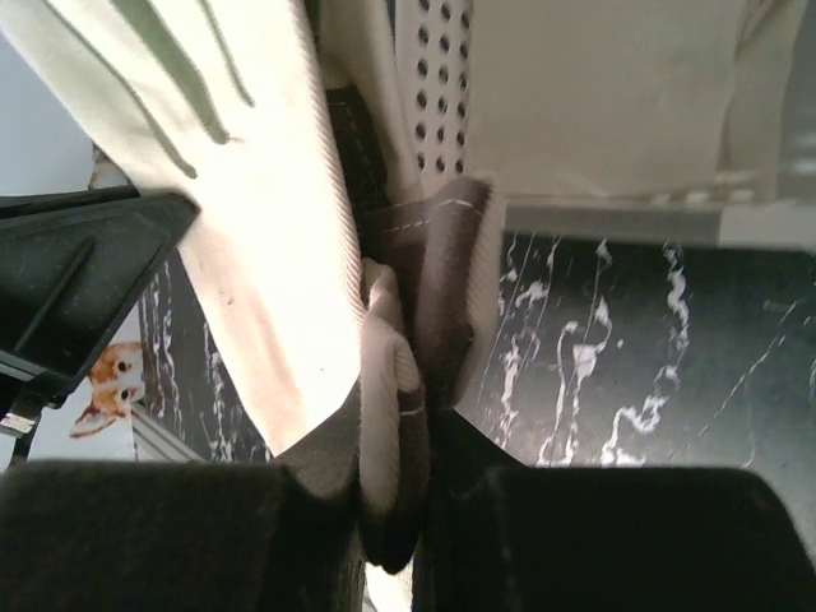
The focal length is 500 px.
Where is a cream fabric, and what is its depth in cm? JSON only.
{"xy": [602, 96], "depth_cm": 20.6}
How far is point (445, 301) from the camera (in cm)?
9.0
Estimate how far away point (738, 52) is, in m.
0.18
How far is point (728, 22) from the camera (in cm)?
18.0
